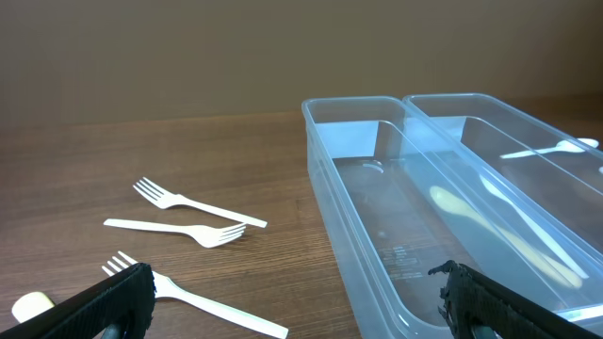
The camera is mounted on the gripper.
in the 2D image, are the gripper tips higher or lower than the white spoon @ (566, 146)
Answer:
lower
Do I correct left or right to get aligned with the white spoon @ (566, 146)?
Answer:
right
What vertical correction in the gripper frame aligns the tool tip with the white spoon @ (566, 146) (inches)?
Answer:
down by 1.8 in
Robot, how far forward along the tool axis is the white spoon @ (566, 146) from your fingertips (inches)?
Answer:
around 8.9 in
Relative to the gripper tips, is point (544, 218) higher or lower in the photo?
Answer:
higher
